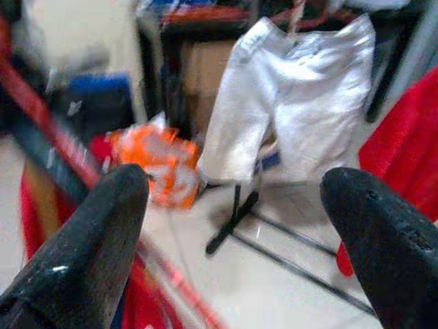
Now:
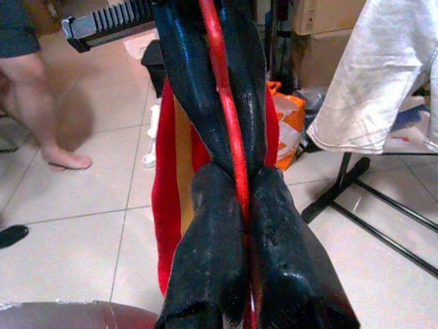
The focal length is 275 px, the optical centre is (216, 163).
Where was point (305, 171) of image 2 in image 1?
[208, 208]
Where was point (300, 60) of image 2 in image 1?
[195, 110]
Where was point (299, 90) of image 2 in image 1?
[197, 135]
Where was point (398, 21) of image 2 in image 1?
[246, 86]
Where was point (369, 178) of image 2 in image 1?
[259, 209]
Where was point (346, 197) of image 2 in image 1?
[242, 226]
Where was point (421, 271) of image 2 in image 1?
[301, 278]
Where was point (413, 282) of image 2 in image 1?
[296, 289]
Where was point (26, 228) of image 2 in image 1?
out of view
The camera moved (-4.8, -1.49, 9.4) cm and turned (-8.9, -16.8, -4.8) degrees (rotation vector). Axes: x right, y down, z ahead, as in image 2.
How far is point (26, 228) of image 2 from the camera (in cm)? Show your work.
Match in image 1: out of view, so can't triangulate
Depth by eye ~ 105.2 cm
